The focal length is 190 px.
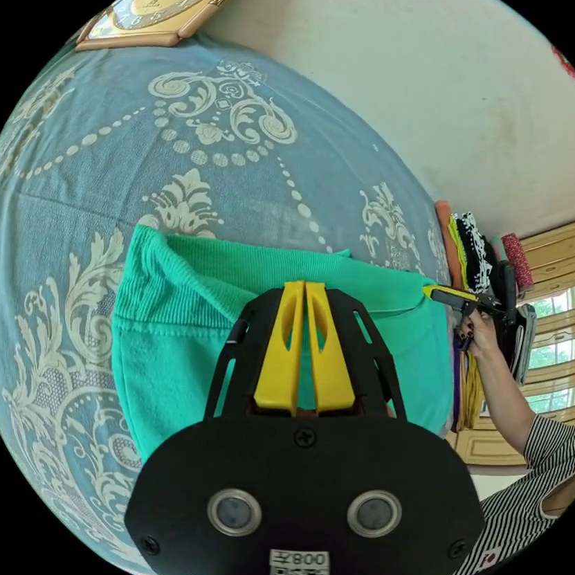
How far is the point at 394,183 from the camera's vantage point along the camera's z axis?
1.891ft

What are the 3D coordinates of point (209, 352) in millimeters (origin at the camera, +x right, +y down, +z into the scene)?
(-72, 59, 165)

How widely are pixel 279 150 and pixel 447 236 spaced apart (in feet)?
3.407

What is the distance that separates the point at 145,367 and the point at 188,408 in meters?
0.051

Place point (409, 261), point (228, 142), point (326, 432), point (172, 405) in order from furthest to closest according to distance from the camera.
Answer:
point (409, 261), point (228, 142), point (172, 405), point (326, 432)

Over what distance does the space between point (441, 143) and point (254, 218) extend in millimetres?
1048

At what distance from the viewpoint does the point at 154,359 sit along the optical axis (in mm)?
136

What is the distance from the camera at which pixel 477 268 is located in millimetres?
675

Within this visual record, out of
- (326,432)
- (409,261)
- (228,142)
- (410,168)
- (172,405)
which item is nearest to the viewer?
(326,432)

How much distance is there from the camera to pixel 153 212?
180mm

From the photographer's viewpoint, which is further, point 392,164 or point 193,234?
point 392,164

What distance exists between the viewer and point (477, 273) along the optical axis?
674 millimetres

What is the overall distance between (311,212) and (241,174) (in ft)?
0.417

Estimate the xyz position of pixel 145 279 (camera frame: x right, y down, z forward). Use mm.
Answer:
(-127, -8, 147)

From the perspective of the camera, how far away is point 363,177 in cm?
44.3

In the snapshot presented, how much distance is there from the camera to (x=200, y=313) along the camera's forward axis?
0.550 ft

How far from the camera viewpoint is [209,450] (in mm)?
43

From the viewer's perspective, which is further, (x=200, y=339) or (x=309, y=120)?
(x=309, y=120)

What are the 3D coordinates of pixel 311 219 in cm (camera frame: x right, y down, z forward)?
(3.9, -11.2, 30.7)

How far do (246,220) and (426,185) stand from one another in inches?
47.25

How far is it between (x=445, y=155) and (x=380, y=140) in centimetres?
42.7

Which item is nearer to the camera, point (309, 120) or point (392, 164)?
point (309, 120)

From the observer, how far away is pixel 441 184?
2.732 feet
